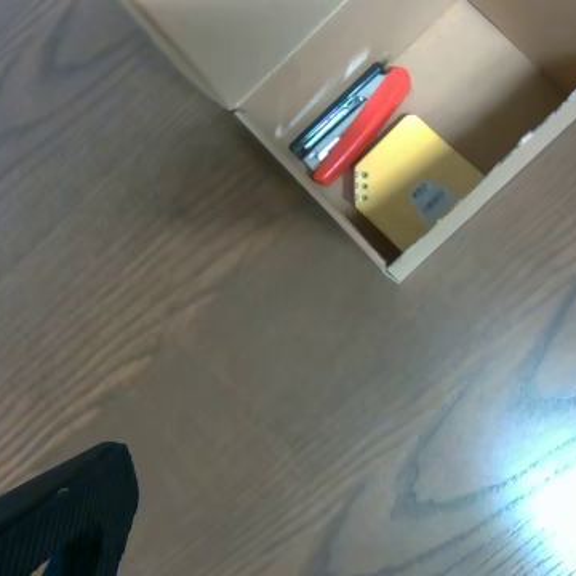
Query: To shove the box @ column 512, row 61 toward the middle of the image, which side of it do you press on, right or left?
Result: Right
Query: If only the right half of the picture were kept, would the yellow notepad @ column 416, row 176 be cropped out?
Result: No
